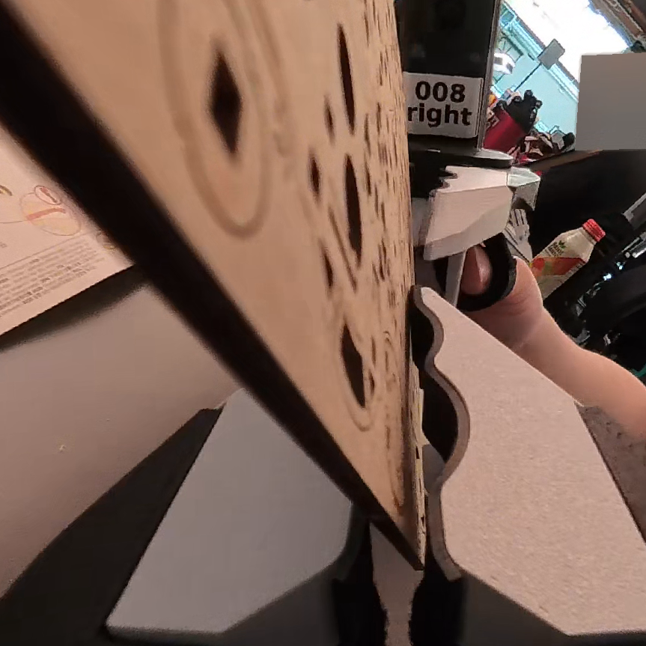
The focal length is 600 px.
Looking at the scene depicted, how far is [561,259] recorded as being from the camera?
0.96 m

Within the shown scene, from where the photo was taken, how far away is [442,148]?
0.29m

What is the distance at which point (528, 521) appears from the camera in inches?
2.84

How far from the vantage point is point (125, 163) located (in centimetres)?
2.9

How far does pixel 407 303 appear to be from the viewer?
0.12 meters
